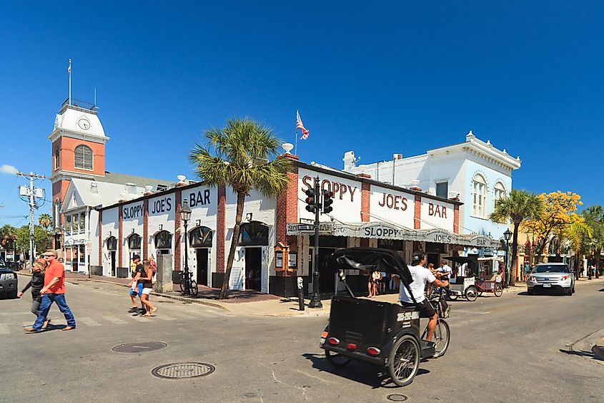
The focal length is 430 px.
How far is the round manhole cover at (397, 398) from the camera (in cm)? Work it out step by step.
Edges: (386, 397), (408, 397)
Actual size ≈ 28.4 cm
Apparent size = 408 - 386 = 22 px
Depth = focal length × actual size / apparent size = 430 × 28.4 / 22 = 555.1 cm
